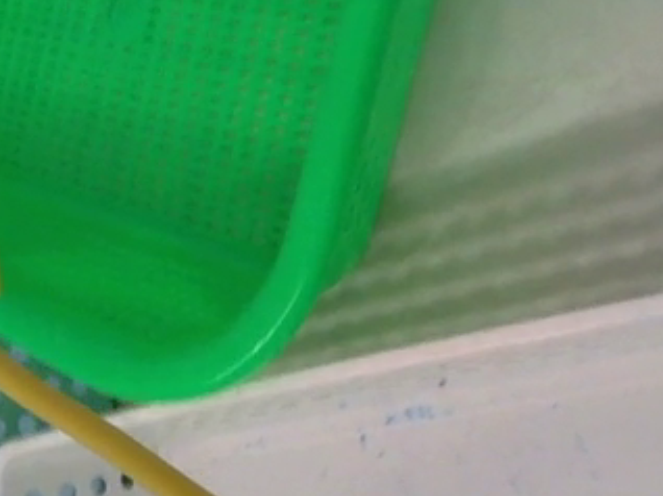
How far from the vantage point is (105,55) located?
1.305 ft

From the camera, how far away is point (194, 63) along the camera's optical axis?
37.0cm

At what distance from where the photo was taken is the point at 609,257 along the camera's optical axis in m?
0.277

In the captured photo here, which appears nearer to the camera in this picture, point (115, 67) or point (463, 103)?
point (463, 103)

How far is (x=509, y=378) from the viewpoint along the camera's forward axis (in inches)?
11.22

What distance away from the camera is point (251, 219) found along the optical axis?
0.350 meters

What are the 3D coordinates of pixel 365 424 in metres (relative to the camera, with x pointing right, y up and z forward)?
(0.014, -0.069, 0.316)

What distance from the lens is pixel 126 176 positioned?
15.23 inches

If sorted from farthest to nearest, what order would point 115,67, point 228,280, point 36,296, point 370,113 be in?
point 115,67 > point 228,280 > point 36,296 > point 370,113

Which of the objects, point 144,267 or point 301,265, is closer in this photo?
point 301,265

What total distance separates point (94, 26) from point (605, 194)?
0.256m

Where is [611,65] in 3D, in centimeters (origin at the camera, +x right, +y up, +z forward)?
(9.6, 6.2, 28.2)

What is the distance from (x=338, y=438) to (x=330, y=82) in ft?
0.508

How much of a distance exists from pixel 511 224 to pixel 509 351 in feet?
0.298

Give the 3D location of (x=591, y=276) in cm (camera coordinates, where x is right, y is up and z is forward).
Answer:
(9.0, -1.0, 28.0)

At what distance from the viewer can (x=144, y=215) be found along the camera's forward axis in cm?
38.0

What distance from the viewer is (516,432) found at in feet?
0.936

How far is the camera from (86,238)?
1.244 feet

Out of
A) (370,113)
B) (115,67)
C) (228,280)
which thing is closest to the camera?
(370,113)

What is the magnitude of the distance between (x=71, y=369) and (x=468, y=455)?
0.142 meters

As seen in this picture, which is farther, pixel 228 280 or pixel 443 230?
pixel 228 280

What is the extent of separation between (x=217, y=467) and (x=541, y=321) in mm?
194

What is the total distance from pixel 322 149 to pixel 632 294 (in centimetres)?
12.2
